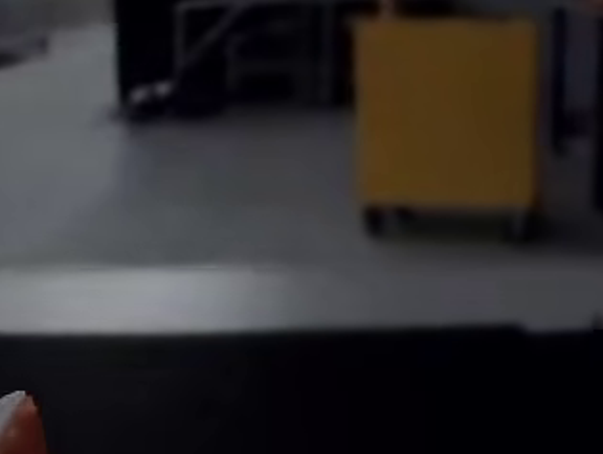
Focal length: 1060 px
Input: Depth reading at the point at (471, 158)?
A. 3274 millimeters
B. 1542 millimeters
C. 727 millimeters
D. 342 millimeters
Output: A
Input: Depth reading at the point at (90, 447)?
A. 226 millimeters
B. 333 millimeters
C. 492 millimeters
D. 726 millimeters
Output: D
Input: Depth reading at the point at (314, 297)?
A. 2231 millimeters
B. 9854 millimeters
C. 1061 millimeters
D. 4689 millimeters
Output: C
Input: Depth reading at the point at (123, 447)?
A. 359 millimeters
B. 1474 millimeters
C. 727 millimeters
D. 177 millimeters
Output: C
